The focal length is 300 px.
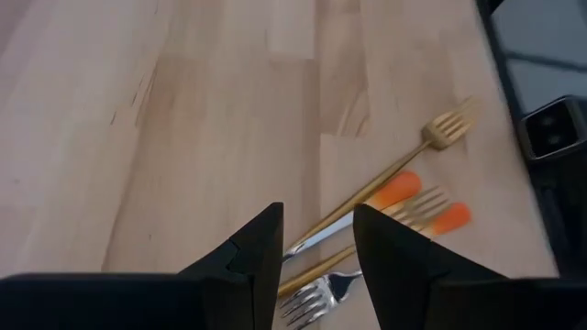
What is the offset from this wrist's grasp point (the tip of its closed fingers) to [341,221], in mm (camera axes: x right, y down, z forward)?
(24, 21, 111)

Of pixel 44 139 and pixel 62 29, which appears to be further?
pixel 62 29

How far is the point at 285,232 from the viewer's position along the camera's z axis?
0.697 feet

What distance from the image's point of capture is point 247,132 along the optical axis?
0.779 ft

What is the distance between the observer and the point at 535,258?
242 mm

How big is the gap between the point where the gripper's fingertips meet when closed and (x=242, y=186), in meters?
0.12

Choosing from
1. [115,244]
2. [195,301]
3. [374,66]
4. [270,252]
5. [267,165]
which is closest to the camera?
[195,301]

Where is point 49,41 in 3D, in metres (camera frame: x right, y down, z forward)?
(-0.197, -0.101, 0.236)

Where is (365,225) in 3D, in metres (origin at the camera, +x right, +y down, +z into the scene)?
(0.021, 0.018, 0.091)

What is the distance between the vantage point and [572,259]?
24.7cm

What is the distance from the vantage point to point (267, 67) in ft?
0.87

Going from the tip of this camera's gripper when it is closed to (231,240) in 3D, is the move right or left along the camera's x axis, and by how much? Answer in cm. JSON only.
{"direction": "left", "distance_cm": 2.6}

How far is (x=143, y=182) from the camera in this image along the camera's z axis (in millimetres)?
207

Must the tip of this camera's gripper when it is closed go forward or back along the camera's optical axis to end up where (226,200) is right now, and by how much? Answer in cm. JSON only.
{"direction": "forward", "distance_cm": 10.4}

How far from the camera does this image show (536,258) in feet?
0.79

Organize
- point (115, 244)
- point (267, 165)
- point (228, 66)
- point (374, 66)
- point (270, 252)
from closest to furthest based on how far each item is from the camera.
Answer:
point (270, 252) → point (115, 244) → point (267, 165) → point (228, 66) → point (374, 66)

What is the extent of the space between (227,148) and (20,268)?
14.5cm

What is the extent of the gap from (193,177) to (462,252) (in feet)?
0.70

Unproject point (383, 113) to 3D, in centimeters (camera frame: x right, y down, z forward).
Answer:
(8.0, -5.0, 27.0)

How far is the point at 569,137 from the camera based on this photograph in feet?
0.79

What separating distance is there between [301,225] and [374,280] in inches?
5.23

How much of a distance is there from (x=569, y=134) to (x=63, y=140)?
1.281 feet

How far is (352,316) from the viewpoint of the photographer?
0.20 metres

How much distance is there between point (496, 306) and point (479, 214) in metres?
0.24

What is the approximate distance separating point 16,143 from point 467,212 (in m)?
0.34

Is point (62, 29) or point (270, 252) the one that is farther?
point (62, 29)

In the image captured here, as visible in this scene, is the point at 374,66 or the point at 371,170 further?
the point at 374,66
